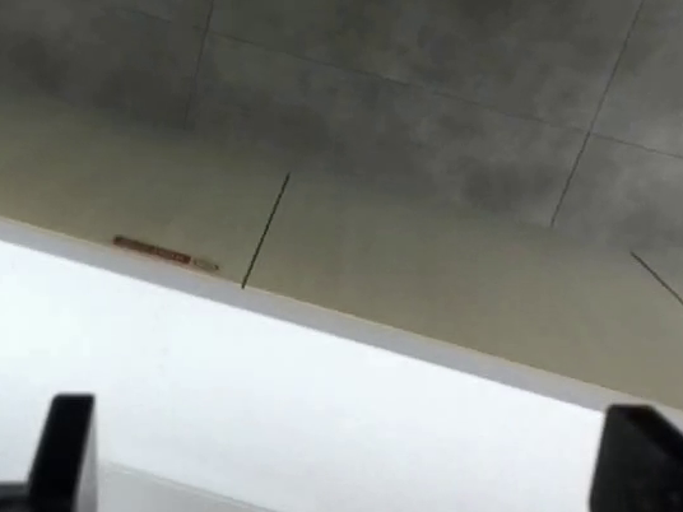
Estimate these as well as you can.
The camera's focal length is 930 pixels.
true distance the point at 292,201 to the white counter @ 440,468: 48 cm
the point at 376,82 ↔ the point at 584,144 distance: 33 cm
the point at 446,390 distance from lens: 70 cm
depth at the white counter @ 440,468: 72 cm
